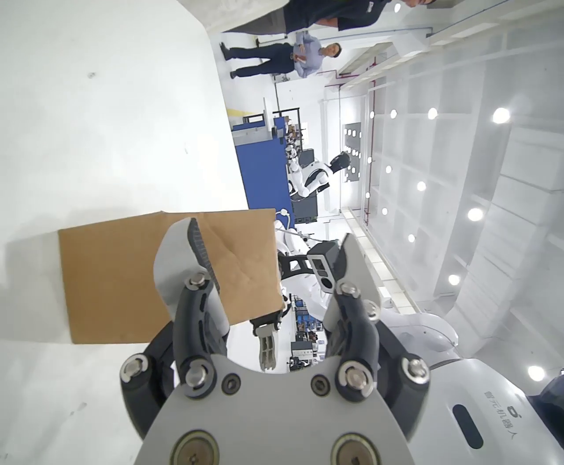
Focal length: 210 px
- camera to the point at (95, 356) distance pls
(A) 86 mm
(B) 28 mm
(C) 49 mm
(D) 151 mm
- D
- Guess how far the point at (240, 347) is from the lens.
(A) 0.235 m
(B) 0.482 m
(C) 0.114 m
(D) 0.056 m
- B
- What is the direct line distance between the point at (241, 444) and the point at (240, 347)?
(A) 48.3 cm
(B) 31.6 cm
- A
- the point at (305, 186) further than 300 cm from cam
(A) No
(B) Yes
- A
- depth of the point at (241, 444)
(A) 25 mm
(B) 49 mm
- B
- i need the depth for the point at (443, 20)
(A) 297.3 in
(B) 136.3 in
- B
